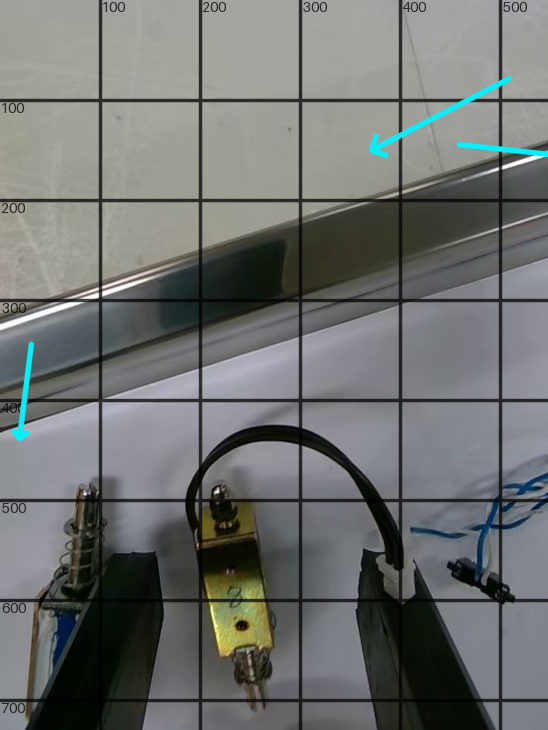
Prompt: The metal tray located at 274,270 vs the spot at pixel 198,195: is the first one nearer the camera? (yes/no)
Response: Yes.

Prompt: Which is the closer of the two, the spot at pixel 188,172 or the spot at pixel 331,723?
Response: spot at pixel 188,172

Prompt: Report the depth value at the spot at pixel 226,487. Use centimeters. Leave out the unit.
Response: 10.6

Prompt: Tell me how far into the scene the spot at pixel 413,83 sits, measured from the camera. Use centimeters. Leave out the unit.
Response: 10.2

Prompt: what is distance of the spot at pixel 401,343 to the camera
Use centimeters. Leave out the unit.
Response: 11.0

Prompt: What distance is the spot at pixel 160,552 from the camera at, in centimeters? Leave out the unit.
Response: 11.1

